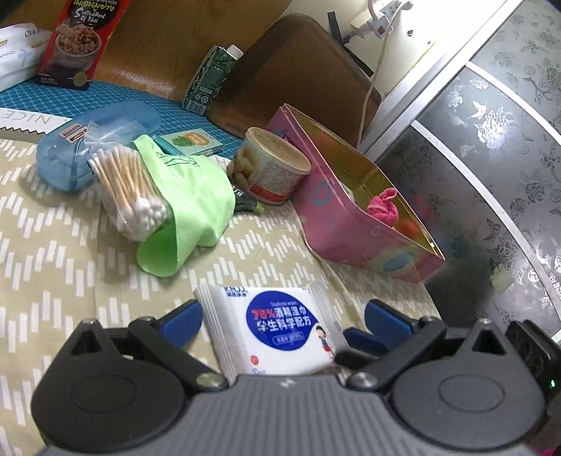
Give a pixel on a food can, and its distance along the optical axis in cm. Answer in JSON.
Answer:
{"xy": [270, 165], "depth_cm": 25.6}

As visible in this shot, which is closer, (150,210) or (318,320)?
(150,210)

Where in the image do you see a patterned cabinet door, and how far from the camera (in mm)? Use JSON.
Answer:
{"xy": [491, 158], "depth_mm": 467}

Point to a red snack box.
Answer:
[82,39]

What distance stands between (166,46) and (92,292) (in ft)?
1.328

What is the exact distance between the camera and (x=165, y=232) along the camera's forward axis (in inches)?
5.63

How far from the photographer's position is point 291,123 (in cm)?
36.9

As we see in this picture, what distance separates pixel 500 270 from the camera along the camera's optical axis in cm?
44.9

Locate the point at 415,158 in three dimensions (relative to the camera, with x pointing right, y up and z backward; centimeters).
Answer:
(34.1, 21.6, -61.2)

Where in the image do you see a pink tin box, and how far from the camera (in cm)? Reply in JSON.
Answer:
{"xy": [351, 214], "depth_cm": 24.9}

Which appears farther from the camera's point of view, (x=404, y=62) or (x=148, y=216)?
(x=404, y=62)

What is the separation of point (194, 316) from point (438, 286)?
615 millimetres

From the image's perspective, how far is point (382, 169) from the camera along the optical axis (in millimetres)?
682

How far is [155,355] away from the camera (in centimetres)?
7.0

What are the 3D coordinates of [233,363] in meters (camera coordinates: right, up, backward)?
(-0.028, -0.066, -0.130)

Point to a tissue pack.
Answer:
[18,53]

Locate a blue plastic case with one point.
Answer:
(61,154)

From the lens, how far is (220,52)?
1.047 feet

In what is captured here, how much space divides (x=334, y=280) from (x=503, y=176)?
20.98 inches

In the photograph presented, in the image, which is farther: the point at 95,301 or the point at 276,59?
the point at 276,59

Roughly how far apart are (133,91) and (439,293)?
74.9 cm

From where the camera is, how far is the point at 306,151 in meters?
0.320

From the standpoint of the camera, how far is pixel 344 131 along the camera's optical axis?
589 millimetres
